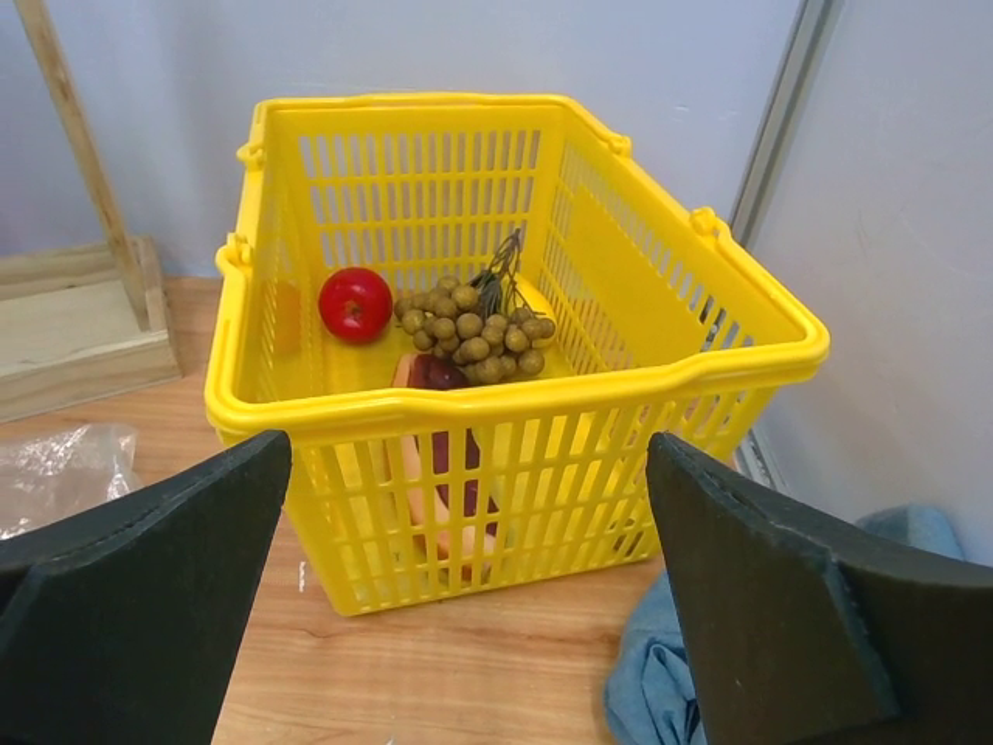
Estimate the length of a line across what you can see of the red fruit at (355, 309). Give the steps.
Physical span ≈ 7.9 cm
Endpoints: (355, 267), (355, 342)
Span in the image = 342 − 267 = 75 px
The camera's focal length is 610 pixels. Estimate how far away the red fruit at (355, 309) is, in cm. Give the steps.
Depth = focal length × physical span ÷ span in the image = 610 × 7.9 ÷ 75 = 64.3 cm
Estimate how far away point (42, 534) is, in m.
0.085
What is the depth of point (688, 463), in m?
0.123
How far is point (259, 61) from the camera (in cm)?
63.0
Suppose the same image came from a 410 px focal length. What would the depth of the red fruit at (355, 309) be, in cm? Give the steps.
Depth = focal length × physical span ÷ span in the image = 410 × 7.9 ÷ 75 = 43.2 cm
